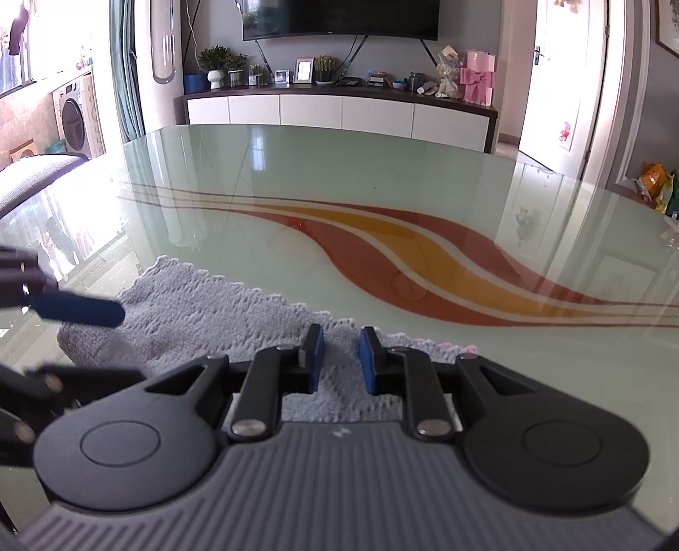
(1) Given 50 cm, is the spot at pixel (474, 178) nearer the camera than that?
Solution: Yes
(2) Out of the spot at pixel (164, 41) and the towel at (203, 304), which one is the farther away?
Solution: The spot at pixel (164, 41)
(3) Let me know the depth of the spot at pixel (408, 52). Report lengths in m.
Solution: 1.49 m
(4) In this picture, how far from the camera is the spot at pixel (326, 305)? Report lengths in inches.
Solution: 8 in
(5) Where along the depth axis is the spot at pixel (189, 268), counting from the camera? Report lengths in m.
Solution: 0.21 m
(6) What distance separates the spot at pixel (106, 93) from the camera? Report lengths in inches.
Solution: 64 in
